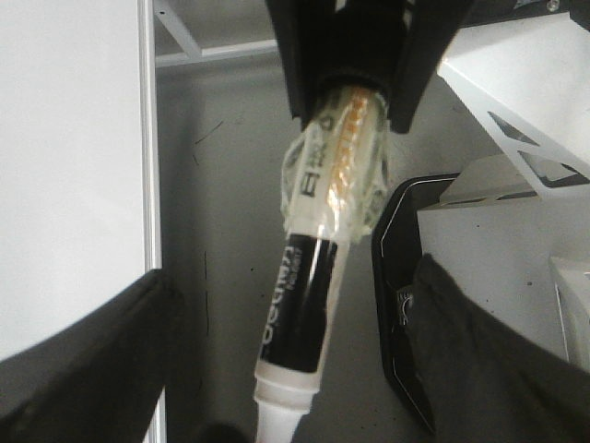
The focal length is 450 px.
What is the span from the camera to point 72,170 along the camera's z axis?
0.393 meters

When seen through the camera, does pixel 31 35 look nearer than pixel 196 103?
Yes

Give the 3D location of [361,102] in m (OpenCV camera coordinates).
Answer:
(0.016, -0.023, 0.109)

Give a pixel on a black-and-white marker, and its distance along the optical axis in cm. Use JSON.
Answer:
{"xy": [300, 295], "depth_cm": 9.8}

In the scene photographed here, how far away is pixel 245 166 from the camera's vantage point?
3.825ft

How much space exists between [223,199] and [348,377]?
1.715ft

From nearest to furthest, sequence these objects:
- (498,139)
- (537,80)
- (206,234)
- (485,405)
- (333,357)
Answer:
1. (485,405)
2. (537,80)
3. (498,139)
4. (333,357)
5. (206,234)

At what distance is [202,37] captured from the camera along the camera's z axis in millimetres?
1223

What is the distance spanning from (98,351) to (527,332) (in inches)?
23.72

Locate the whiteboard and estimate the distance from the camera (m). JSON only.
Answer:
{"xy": [64, 166], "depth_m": 0.389}

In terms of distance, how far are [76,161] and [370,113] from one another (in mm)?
357

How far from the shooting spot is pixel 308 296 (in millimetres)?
98

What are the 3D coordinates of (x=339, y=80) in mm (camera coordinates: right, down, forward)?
(11, -29, 110)

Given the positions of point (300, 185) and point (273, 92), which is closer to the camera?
point (300, 185)

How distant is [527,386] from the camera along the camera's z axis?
70 millimetres

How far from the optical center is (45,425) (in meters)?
0.065

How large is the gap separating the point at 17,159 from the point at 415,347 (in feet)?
1.167

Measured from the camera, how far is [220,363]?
3.578 ft

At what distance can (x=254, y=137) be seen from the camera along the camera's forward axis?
1180 millimetres
